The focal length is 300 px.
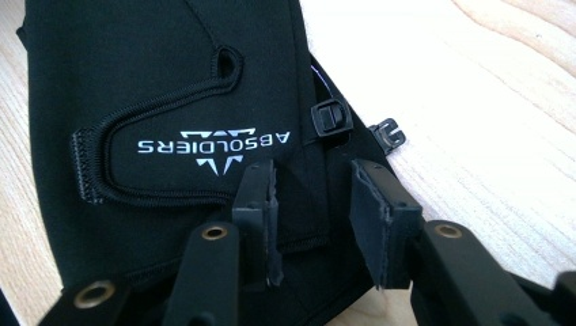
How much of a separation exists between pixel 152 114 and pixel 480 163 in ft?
0.400

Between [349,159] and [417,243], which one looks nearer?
[417,243]

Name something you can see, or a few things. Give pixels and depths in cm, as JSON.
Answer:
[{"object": "white word ABSOLDIERS", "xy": [209, 144], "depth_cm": 9.8}, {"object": "small black clip", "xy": [330, 120], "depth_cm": 9.5}]

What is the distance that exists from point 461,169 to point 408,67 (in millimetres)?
47

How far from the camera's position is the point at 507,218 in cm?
10.8

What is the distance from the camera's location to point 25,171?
136 mm

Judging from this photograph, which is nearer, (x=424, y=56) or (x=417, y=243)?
(x=417, y=243)

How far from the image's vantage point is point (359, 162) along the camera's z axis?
0.093 meters

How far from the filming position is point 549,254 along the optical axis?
0.343 ft

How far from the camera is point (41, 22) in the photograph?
0.110 meters

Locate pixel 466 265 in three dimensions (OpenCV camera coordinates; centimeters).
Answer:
(3.4, 1.9, 5.6)

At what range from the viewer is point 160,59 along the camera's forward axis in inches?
4.33

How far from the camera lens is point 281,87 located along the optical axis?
103mm

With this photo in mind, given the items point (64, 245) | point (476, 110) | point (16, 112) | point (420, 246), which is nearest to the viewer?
point (420, 246)

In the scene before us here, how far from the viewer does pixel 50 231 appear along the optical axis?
0.096 m

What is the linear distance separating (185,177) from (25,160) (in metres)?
0.097

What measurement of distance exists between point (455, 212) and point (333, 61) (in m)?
0.078

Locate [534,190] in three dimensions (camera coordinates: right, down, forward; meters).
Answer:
(0.092, 0.010, 0.109)
